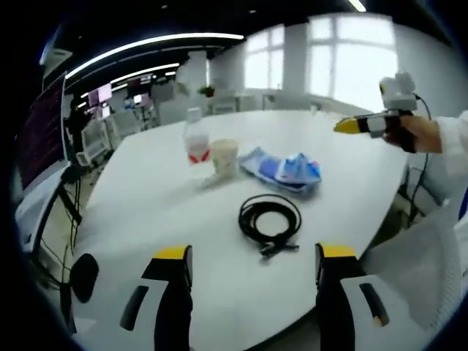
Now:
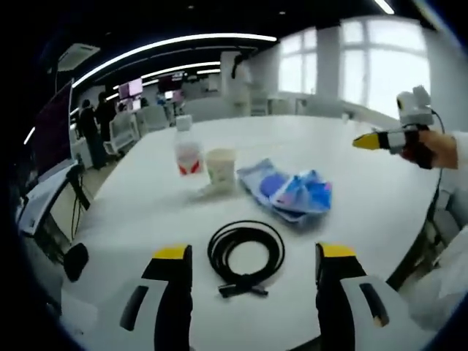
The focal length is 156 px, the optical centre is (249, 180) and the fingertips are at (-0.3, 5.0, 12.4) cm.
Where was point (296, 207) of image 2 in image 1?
[298, 179]
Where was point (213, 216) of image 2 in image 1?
[226, 198]
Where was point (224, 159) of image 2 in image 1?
[227, 148]
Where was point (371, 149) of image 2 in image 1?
[351, 133]
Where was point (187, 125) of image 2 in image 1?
[196, 117]
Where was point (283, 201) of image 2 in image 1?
[286, 176]
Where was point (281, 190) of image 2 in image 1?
[280, 169]
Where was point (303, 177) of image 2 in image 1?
[294, 159]
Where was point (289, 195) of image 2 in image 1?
[290, 171]
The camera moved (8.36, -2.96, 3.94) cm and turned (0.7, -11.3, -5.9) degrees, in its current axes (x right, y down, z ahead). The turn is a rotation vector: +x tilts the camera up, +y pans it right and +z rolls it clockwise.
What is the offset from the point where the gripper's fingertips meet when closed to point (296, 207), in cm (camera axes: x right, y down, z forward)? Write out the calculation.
Match in image 1: (298, 179)
Lens distortion: small
With the camera's turn undone = (298, 179) rotated by (-0.7, 11.3, 5.9) degrees = (334, 188)
Shift in x = 334 - 296 = 38 px
Pixels from centre = 334 - 249 = 85 px
Depth = (focal length * move right - pixels from centre * move ahead) / shift = (156 * 8.36 - 85 * 3.94) / 38 = (1304.16 - 334.9) / 38 = 969.26 / 38 = 25.5 cm
Right of the camera ~ 8.1 cm
Down from the camera ~ 4.6 cm
Offset = (right, down, depth) - fingertips = (8.1, 4.6, 25.5) - (-0.3, 5.0, 12.4) = (8.4, -0.4, 13.1) cm
Between the fingers? no
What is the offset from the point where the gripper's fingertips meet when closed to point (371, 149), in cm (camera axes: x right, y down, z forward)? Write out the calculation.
Match in image 1: (351, 133)
Lens distortion: large, but it has little effect on this depth
With the camera's turn undone = (351, 133) rotated by (-0.7, 11.3, 5.9) degrees = (407, 141)
Shift in x = 407 - 371 = 36 px
Pixels from centre = 407 - 249 = 158 px
Depth = (focal length * move right - pixels from centre * move ahead) / shift = (156 * 8.36 - 158 * 3.94) / 36 = (1304.16 - 622.52) / 36 = 681.64 / 36 = 18.9 cm
Right of the camera ~ 19.5 cm
Down from the camera ~ -4.9 cm
Offset = (right, down, depth) - fingertips = (19.5, -4.9, 18.9) - (-0.3, 5.0, 12.4) = (19.8, -9.9, 6.5) cm
Between the fingers? no
